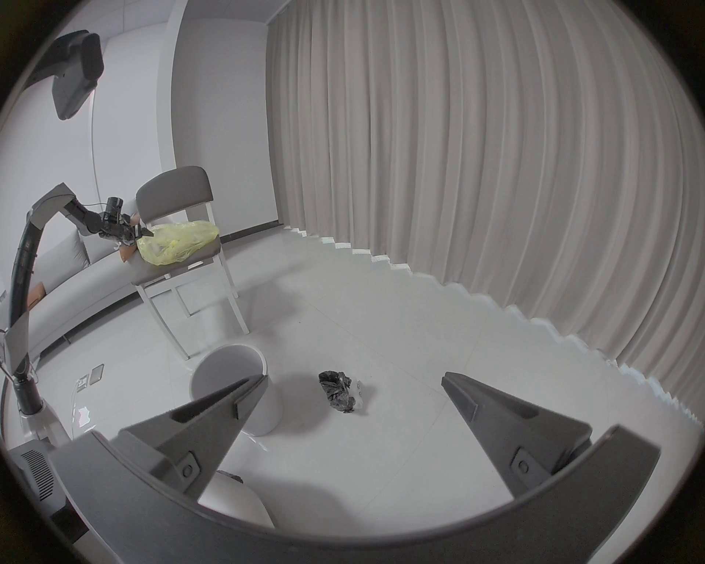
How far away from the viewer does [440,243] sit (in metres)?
1.057

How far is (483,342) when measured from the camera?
28.96 inches

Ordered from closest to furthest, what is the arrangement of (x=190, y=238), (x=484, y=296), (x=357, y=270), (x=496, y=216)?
(x=190, y=238) → (x=496, y=216) → (x=484, y=296) → (x=357, y=270)

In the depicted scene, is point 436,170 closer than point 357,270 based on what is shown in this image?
Yes

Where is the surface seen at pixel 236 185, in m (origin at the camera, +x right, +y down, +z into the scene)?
(-1.376, -1.153, 1.899)

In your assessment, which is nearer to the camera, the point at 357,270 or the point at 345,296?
the point at 345,296

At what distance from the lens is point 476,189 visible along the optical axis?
808mm

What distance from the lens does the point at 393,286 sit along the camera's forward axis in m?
1.153

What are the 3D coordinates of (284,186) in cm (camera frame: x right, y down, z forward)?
(-79.7, -113.7, 203.1)

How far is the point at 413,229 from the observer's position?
1.175 m

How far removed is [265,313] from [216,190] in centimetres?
181.2

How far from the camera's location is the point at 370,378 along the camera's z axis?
2.128 feet

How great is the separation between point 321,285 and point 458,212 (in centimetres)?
91.1

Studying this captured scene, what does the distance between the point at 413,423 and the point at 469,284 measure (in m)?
0.868

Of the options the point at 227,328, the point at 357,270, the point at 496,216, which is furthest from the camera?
the point at 357,270

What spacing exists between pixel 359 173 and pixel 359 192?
0.141 meters

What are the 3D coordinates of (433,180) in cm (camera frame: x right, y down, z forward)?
(45.8, -57.0, 93.7)

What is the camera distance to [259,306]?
3.357 feet

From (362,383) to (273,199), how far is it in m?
2.468

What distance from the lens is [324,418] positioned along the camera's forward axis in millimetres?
524

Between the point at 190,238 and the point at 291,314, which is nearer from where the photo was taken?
the point at 190,238

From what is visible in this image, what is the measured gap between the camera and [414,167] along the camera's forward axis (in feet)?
3.320

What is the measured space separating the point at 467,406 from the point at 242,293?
1.310 m
